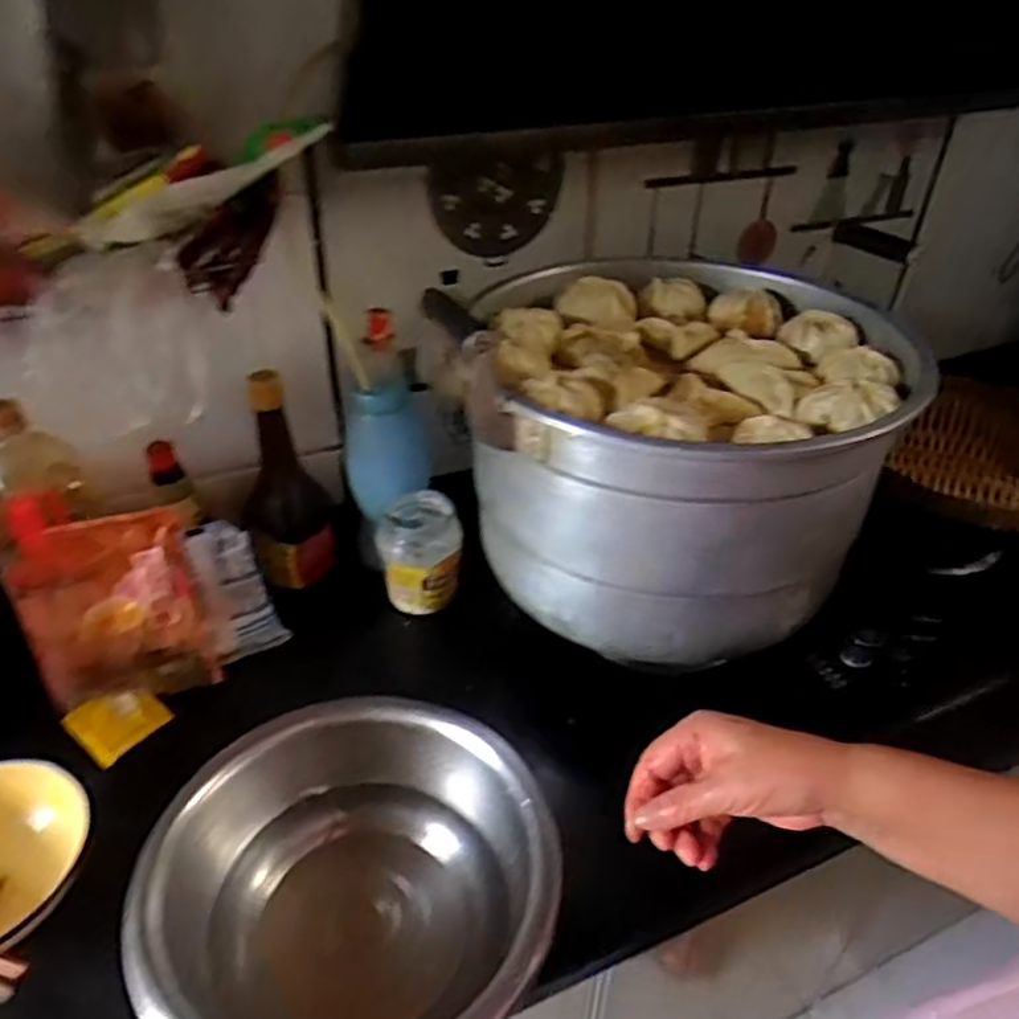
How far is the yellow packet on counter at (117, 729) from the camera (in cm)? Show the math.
Endpoints: (80, 746), (150, 692)
Physical size: about 8.7 cm
Size in the image = sqrt((150 - 80)^2 + (746 - 692)^2) = 88 px
Focal length: about 790 px
Distance = focal length * physical size / size in the image = 790 * 8.7 / 88 = 78.1 cm
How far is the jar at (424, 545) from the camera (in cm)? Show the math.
Endpoints: (419, 490), (418, 616)
Physical size: about 14.4 cm
Size in the image = sqrt((419 - 418)^2 + (616 - 490)^2) = 126 px
Distance = focal length * physical size / size in the image = 790 * 14.4 / 126 = 90.3 cm
